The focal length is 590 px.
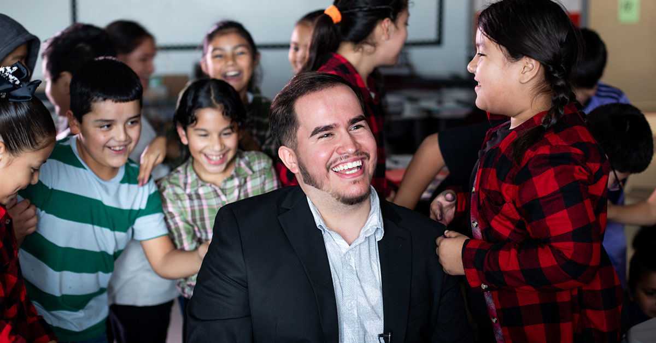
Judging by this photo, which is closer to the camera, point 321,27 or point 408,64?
point 321,27

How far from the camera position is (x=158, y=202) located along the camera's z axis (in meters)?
2.05

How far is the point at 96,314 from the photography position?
1994mm

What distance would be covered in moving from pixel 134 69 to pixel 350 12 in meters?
1.43

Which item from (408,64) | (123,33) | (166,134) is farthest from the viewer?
(408,64)

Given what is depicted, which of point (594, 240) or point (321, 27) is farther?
point (321, 27)

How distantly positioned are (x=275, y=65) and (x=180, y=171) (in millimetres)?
3246

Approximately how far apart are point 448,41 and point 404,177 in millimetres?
3752

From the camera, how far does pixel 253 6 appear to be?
519cm

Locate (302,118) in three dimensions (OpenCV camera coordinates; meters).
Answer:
(-0.07, -0.15, 1.62)

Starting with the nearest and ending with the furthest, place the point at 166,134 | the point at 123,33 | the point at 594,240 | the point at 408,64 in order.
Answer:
1. the point at 594,240
2. the point at 166,134
3. the point at 123,33
4. the point at 408,64

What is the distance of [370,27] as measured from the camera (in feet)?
7.02

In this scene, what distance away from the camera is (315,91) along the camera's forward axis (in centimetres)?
162

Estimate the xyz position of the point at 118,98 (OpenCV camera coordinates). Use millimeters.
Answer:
(-698, -244, 1961)

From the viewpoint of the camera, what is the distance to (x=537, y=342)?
160 cm

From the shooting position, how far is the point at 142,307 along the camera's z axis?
87.0 inches

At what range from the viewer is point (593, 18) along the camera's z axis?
4793 mm

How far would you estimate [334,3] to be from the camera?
222 cm

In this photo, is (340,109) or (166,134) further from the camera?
(166,134)

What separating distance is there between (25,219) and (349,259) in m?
0.96

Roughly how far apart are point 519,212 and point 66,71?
1.88 meters

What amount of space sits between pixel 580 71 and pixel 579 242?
1434 mm

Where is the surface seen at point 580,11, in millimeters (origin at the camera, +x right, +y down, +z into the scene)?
(2059, -1309, 4793)
